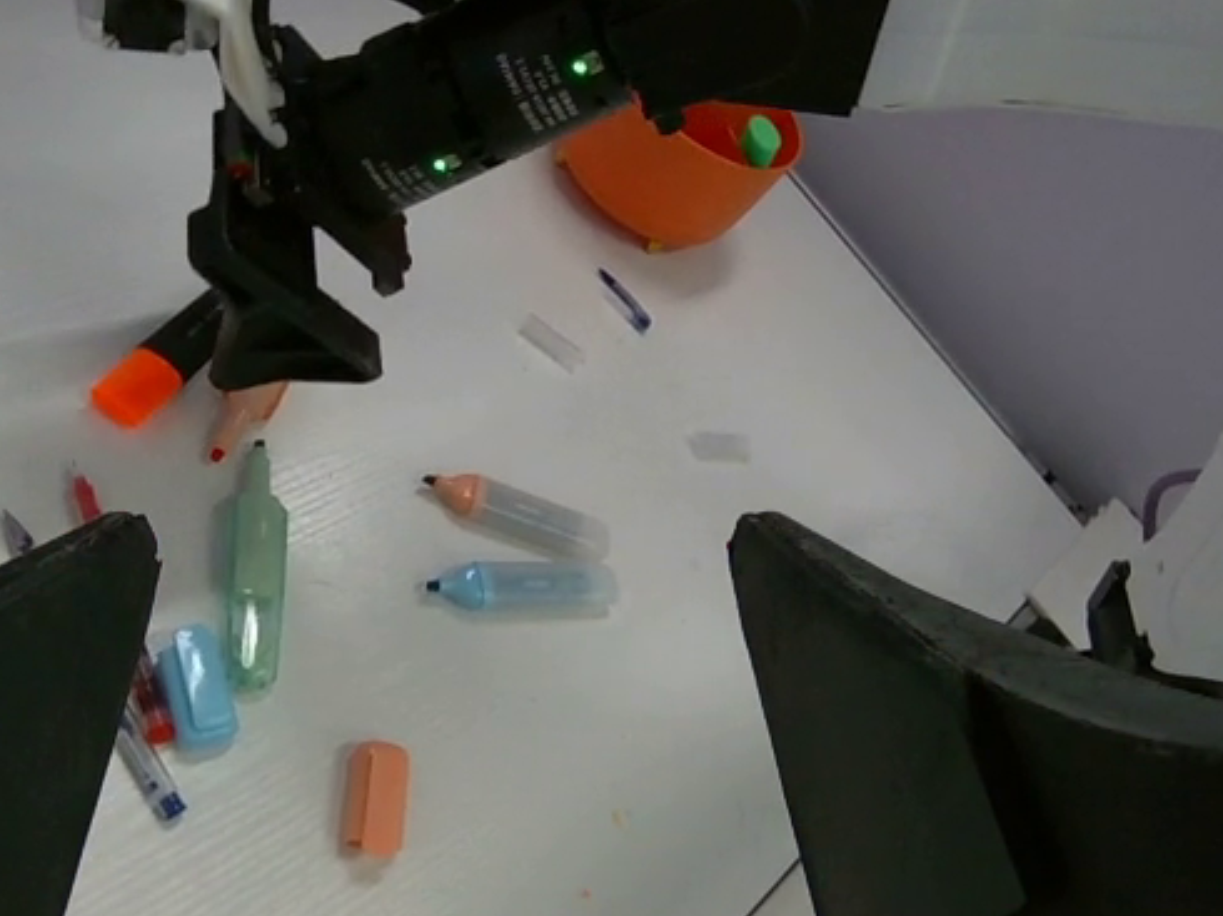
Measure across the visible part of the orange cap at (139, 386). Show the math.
Real span ~ 3.4 cm
Edge pixels: (107, 416), (166, 363)
Span in pixels = sqrt((166 - 107)**2 + (416 - 363)**2) = 79 px
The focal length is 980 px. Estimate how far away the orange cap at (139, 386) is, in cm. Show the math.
Depth = focal length * real span / span in pixels = 980 * 3.4 / 79 = 42.2 cm
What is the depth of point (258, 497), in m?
0.42
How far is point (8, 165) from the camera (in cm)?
47.1
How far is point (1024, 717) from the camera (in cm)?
7.5
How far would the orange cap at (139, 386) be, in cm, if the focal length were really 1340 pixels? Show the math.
Depth = focal length * real span / span in pixels = 1340 * 3.4 / 79 = 57.7 cm
